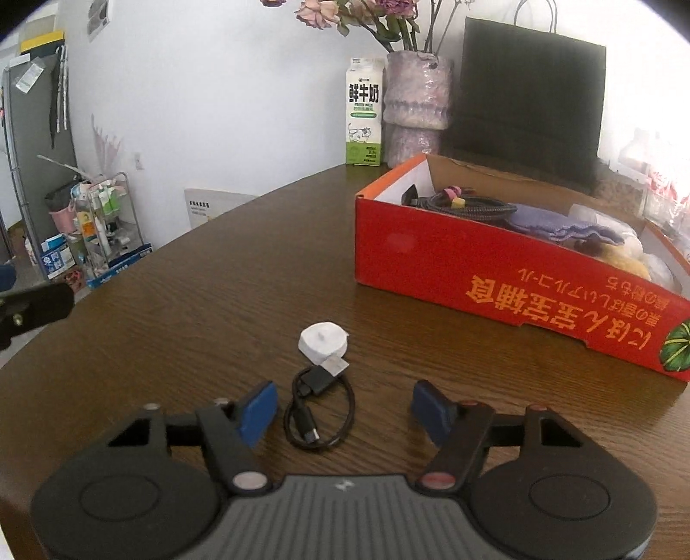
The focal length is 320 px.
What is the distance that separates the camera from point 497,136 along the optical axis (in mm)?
436

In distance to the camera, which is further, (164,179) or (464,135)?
(164,179)

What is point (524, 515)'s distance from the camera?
1.63 inches

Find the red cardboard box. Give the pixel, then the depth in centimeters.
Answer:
(496,267), 19.0 centimeters

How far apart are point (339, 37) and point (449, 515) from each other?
2.704ft

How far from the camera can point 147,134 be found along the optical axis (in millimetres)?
1014

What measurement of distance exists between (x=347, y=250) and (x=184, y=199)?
1.10m

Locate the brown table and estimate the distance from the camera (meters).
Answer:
(216,276), 0.266 meters

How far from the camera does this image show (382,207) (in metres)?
0.20

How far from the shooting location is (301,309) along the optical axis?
0.23 m

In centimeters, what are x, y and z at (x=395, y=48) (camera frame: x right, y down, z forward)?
(9.0, -48.1, 43.6)

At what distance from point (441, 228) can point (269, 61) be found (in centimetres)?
80.3

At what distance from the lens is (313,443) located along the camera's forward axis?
144 mm

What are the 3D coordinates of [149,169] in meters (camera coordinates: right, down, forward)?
(-0.868, -0.624, 1.122)

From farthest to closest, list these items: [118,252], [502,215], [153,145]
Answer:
[118,252]
[153,145]
[502,215]

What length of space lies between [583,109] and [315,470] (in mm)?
582

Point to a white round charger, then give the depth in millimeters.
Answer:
(324, 340), 188 millimeters

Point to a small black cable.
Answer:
[319,414]

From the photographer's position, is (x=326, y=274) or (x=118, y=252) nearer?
(x=326, y=274)

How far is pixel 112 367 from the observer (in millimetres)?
177

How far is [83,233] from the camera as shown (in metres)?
1.27
